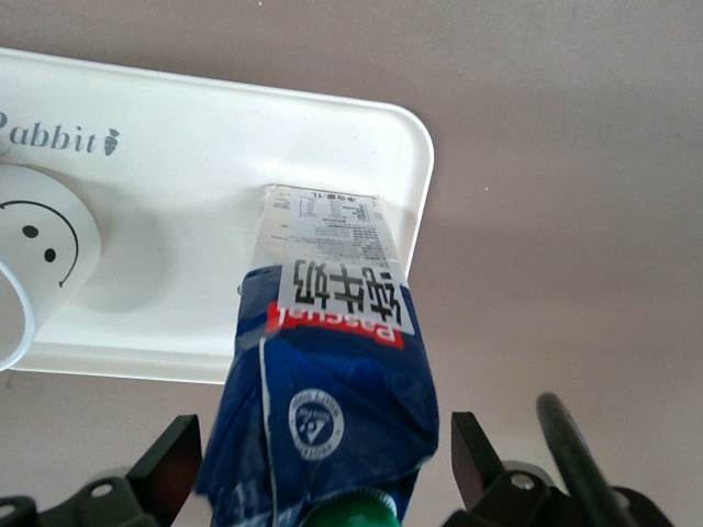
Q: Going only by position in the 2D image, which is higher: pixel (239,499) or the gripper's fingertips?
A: the gripper's fingertips
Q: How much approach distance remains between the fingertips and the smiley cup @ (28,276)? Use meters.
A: 0.047 meters
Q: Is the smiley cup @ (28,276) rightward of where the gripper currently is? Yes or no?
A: no
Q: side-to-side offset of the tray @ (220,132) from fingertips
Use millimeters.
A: left by 68 millimeters
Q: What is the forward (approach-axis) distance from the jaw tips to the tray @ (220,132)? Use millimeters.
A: 103 millimeters
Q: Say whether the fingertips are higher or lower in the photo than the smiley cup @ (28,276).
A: lower
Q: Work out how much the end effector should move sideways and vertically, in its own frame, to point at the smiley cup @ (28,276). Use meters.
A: left by 0.147 meters and up by 0.049 meters
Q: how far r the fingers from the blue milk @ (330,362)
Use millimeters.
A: 52 millimeters
